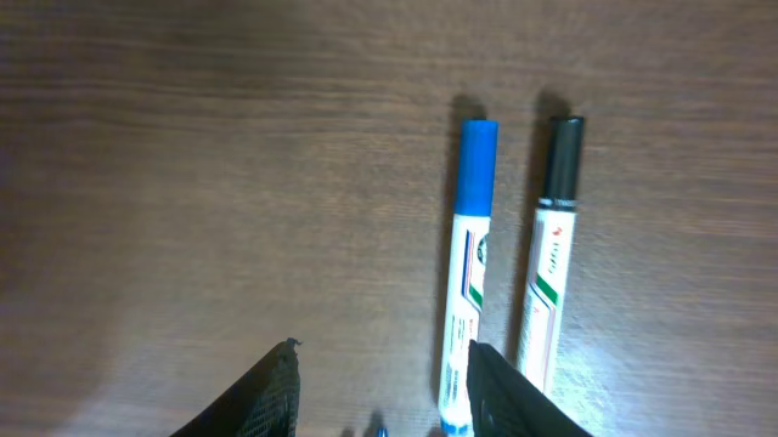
Determine the left-right offset of the blue-capped marker located at [479, 129] from the fingertips.
1: 37 mm right
2: 37 mm left
=> 1
how far in front of the tool tip is the blue-capped marker located at [479, 129], along the approach
1: 135 mm
2: 85 mm
=> 2
Do the fingers need to come up or go down in the wrist cam's view to aim at the blue-capped marker located at [479, 129]?
1: up
2: down
=> 1
